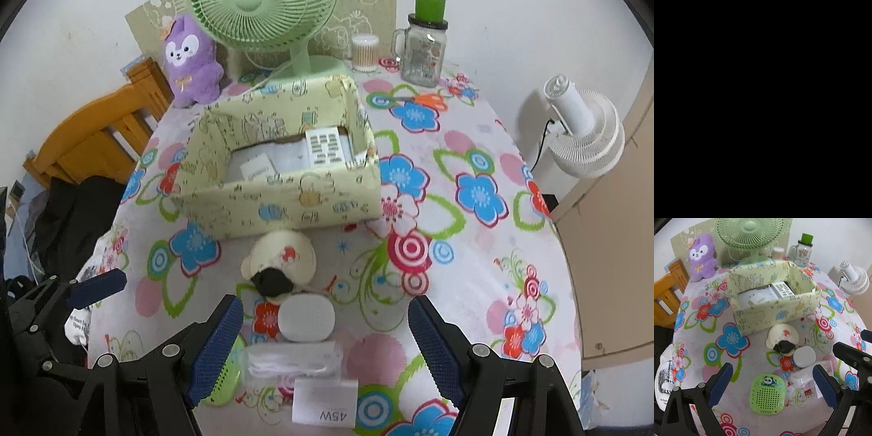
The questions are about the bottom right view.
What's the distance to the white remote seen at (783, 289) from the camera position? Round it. approximately 29 cm
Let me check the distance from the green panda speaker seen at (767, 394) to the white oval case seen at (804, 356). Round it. approximately 11 cm
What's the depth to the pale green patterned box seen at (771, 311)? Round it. approximately 19 cm
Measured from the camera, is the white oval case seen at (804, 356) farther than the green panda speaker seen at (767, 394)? yes
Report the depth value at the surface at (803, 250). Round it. approximately 35 cm
